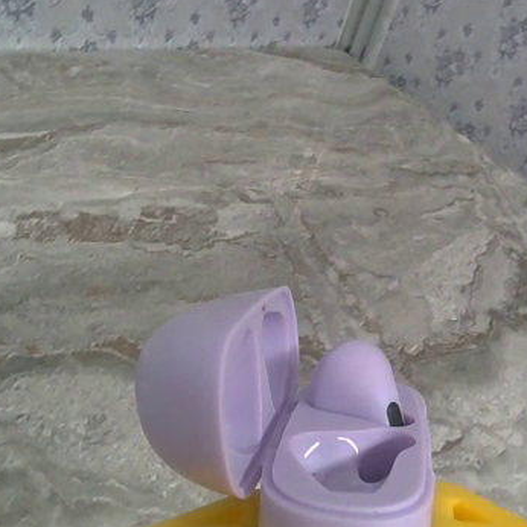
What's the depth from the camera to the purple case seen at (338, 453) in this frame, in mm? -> The camera is 67 millimetres from the purple case seen at (338, 453).
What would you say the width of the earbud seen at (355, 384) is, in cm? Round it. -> Something like 1 centimetre.
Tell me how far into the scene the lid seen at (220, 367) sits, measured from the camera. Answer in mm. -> 61 millimetres or so.
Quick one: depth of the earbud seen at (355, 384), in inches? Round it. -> Depth: 3 inches.
